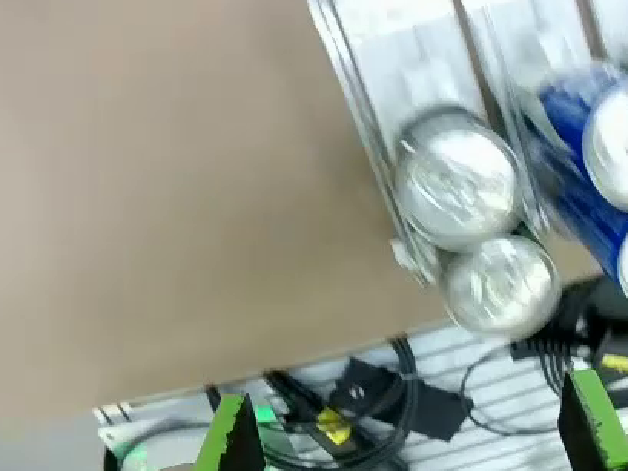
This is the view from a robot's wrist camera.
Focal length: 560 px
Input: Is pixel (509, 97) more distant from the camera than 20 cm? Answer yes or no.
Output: Yes
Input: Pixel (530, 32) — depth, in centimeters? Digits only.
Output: 30.0
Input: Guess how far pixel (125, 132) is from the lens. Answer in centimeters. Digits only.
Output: 35.3
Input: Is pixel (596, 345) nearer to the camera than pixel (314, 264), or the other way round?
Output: pixel (314, 264)
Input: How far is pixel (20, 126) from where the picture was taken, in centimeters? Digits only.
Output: 35.8
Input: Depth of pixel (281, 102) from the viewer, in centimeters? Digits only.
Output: 33.7
